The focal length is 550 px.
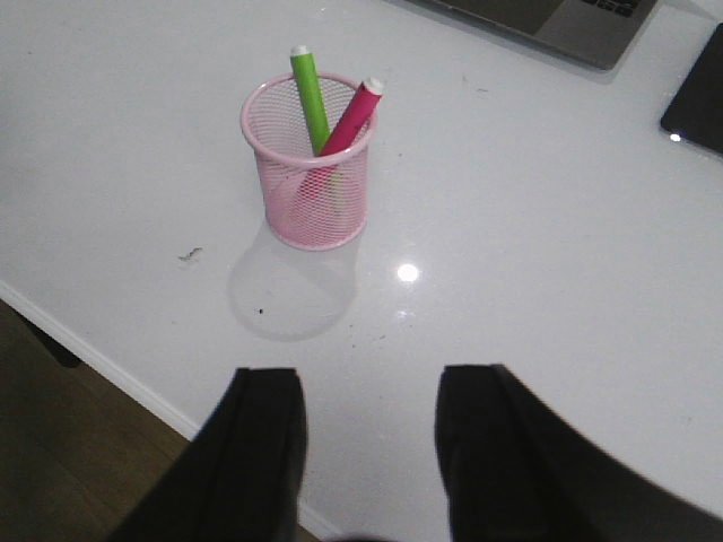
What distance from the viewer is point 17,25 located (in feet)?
1.90

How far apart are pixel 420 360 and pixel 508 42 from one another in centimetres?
36.9

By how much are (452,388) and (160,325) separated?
0.32 metres

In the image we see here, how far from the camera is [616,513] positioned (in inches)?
2.79

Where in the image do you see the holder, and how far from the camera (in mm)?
[311, 168], 350 mm

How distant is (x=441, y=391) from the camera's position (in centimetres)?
11.1

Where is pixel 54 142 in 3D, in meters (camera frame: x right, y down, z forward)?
(-0.262, -0.099, 0.484)

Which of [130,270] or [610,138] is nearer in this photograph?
[130,270]

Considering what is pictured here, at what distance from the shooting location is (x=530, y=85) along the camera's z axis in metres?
0.54

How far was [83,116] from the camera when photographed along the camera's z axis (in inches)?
19.80

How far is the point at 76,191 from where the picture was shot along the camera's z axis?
454mm

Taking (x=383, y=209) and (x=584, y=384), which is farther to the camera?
(x=383, y=209)

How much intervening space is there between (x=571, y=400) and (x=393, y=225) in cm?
17.8

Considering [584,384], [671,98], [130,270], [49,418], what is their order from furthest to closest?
[49,418] > [671,98] > [130,270] > [584,384]

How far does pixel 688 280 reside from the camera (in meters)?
0.41

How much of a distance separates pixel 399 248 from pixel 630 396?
18.5cm

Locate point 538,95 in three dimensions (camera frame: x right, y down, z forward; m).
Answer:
(0.170, -0.154, 0.529)

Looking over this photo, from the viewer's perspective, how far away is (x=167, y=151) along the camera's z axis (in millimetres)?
480
